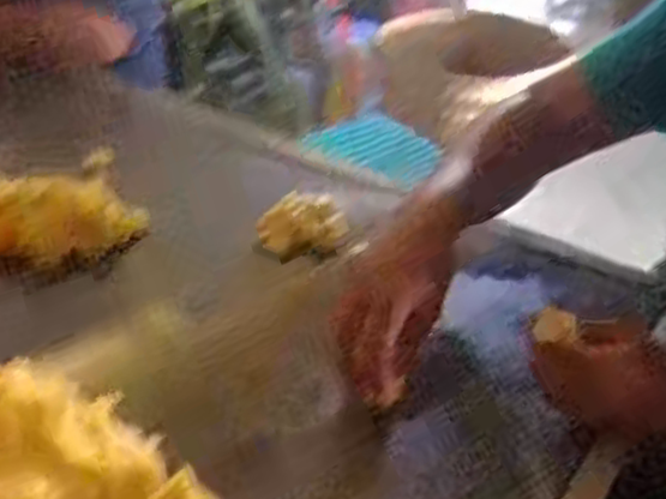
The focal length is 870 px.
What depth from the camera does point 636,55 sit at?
713mm

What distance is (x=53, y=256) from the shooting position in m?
0.76

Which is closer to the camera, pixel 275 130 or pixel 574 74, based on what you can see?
pixel 574 74

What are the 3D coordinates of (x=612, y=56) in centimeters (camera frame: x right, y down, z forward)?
(23.8, -16.4, 73.6)

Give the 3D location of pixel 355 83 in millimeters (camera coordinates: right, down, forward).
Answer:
(63, -456, 2389)

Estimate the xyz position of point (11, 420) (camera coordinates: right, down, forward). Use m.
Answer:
(-0.186, 0.099, 0.511)

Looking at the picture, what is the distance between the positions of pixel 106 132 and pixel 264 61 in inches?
49.81

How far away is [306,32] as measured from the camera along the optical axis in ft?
7.53

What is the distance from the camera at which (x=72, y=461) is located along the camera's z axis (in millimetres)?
512

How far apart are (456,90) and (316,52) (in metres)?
0.61

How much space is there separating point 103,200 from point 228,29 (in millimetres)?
1582

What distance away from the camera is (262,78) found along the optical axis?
231.7 centimetres

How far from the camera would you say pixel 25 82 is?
3.621 ft

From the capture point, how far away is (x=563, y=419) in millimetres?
640

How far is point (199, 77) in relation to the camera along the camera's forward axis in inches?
89.83

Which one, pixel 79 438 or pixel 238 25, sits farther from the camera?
pixel 238 25

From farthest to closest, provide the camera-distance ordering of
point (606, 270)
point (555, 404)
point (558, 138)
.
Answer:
point (558, 138) > point (606, 270) > point (555, 404)

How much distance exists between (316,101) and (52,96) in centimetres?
133.1

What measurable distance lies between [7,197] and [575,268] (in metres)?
0.49

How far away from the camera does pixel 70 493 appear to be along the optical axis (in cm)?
50.1

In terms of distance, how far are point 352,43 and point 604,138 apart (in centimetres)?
165.1

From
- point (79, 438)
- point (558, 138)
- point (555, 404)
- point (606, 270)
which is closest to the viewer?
point (79, 438)
